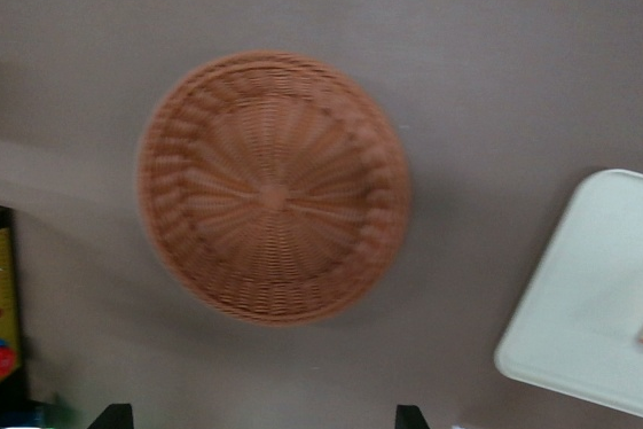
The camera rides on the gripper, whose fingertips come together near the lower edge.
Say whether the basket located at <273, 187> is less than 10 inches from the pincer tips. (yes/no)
no
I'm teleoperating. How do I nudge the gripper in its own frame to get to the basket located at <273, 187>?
left: 0.7 inches, then up: 3.4 inches, then forward: 14.4 inches
